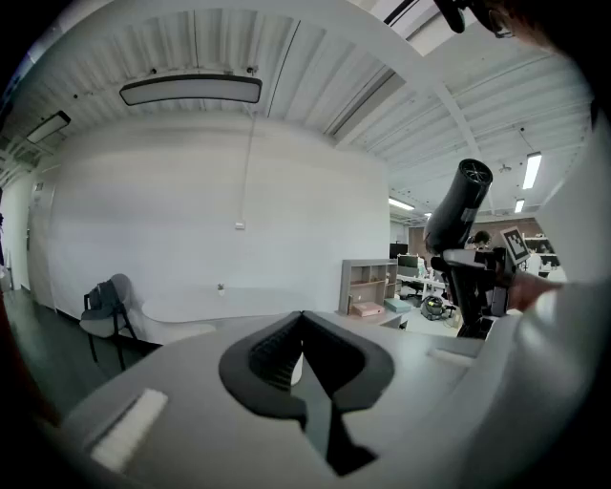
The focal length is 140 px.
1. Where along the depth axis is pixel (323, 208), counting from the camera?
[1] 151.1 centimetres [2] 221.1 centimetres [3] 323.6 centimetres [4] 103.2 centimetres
[1] 151.1 centimetres
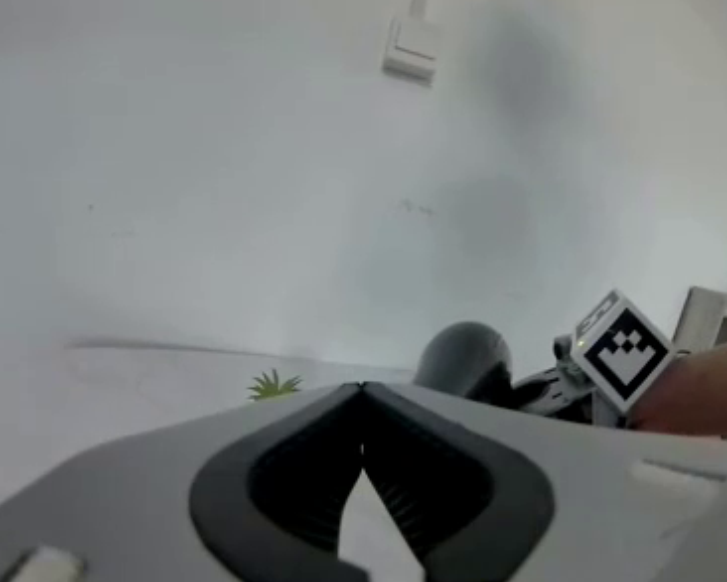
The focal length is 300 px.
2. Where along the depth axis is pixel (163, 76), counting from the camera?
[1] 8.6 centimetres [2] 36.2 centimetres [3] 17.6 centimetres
[2] 36.2 centimetres
